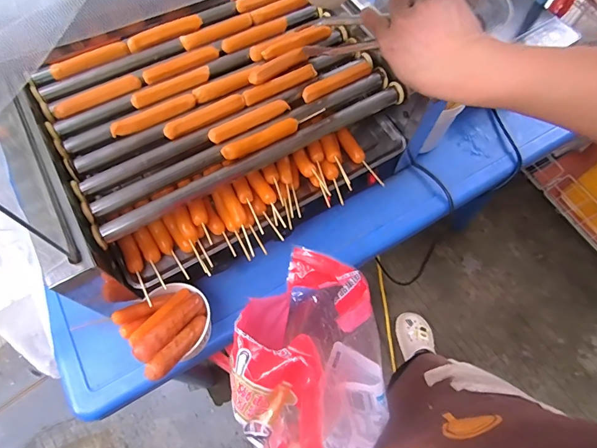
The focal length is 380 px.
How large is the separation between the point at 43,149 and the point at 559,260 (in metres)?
1.647

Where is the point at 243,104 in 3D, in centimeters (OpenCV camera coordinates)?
(-7.9, -17.1, 53.7)

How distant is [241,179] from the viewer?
0.546m

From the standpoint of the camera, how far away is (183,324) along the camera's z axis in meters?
0.522

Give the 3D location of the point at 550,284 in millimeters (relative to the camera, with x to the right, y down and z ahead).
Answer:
(917, 221, 1403)

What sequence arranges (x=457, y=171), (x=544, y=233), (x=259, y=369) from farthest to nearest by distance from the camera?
(x=544, y=233) > (x=457, y=171) > (x=259, y=369)

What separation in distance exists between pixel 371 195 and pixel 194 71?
360 millimetres

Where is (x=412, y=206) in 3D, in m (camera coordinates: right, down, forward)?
(0.209, -0.032, 0.702)

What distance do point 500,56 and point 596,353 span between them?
1.389 metres

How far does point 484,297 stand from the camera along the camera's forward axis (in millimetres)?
1321

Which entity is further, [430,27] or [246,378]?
[246,378]

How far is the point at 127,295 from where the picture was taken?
0.520m

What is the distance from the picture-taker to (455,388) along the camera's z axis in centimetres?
53.0

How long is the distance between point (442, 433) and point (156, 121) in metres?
0.503

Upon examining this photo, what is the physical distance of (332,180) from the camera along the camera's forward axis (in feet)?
1.898

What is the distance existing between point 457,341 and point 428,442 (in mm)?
996

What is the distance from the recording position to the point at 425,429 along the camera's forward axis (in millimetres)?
396

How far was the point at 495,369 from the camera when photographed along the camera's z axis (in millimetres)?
1210

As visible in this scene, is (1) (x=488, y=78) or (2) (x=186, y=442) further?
(2) (x=186, y=442)

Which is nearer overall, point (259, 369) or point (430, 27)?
point (430, 27)

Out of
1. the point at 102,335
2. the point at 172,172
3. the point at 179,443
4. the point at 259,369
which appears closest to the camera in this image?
the point at 259,369

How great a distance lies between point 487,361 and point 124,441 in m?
1.125

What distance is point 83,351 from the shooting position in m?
0.567
